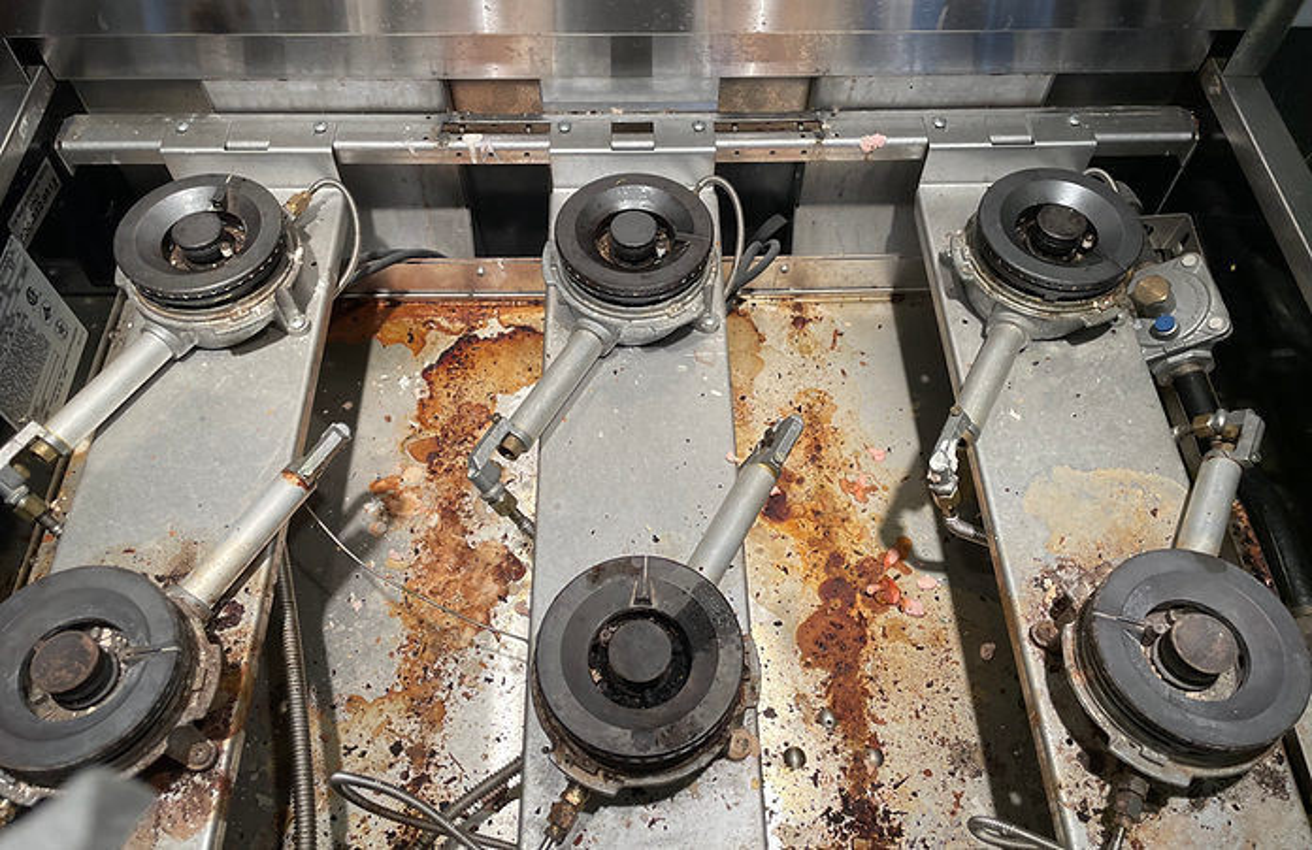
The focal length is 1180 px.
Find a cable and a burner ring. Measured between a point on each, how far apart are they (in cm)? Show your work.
Cable: pixel (404, 587), depth ~ 97.8 cm
Burner ring: pixel (632, 683), depth ~ 70.8 cm
Difference across the image ~ 19.5 cm
Depth difference = 97.8 - 70.8 = 27.0 cm
Distance = sqrt(difference across the image**2 + depth difference**2) = sqrt(19.5**2 + 27.0**2) = 33.3 cm
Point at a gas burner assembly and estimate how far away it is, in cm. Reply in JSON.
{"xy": [609, 298], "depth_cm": 87.8}
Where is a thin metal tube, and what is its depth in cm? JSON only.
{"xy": [108, 391], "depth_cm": 84.5}
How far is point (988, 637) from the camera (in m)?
0.966
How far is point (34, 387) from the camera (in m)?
0.918
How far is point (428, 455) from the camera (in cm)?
103.3
